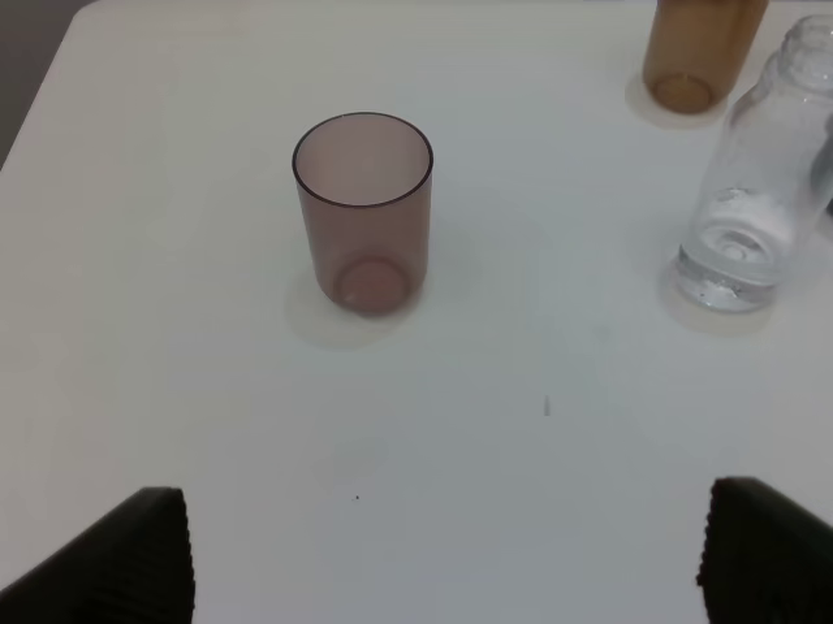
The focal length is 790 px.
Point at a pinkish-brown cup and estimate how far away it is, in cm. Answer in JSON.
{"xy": [363, 216], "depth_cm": 39.3}
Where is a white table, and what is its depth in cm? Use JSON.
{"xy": [156, 324], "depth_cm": 46.2}
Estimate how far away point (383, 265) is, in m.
0.430
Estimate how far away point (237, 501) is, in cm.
39.1
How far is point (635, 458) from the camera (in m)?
0.404
